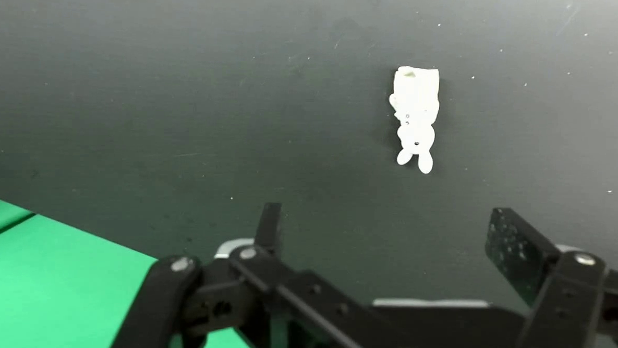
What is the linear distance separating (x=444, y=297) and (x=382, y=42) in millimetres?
303

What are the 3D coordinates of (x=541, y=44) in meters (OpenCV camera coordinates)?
(0.199, -0.111, 0.325)

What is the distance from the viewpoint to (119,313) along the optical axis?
1.979 ft

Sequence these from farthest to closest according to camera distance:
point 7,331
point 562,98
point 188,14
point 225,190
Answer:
point 7,331, point 225,190, point 188,14, point 562,98

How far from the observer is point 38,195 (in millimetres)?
492

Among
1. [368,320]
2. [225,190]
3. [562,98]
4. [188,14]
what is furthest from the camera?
[225,190]

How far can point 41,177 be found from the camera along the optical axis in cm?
48.0

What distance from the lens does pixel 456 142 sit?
14.67 inches

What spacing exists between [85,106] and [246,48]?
201mm

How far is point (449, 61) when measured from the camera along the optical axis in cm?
34.4

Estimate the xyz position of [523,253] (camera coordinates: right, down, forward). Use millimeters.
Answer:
(75, 28, 132)

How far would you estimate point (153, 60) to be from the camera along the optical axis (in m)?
0.393

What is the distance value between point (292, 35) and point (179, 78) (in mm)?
127

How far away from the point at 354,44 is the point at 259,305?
293 millimetres

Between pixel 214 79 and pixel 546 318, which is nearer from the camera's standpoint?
pixel 546 318

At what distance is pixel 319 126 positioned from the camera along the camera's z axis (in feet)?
1.282

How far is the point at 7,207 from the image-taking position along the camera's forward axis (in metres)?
0.637

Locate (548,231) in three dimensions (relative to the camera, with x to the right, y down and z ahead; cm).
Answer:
(25.0, 6.1, 39.5)

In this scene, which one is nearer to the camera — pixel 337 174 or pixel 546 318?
pixel 546 318

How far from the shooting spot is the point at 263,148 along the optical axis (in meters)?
0.412

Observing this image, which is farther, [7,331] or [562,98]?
[7,331]

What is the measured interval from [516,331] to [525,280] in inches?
2.08

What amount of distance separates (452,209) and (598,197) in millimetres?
137
